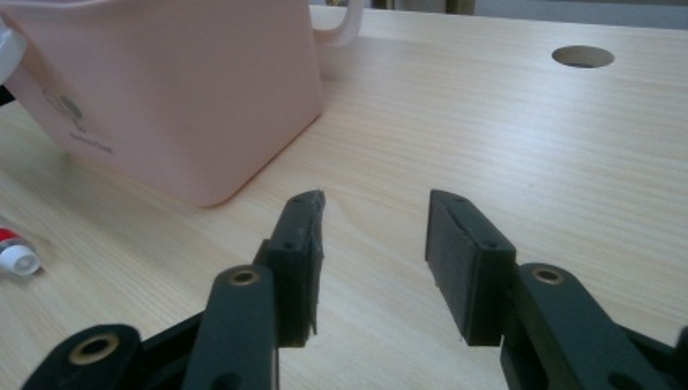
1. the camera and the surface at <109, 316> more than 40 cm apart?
no
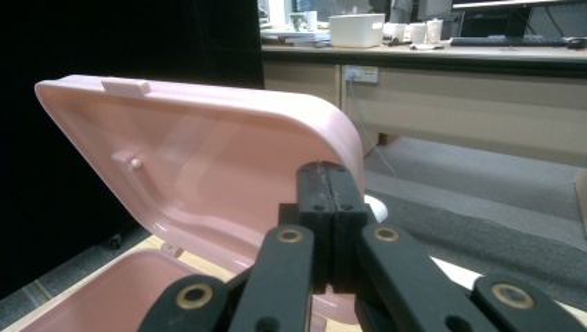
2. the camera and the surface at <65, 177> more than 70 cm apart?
yes
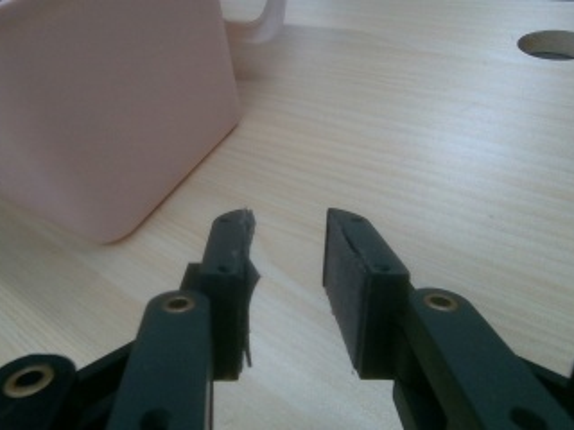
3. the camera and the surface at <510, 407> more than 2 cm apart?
yes
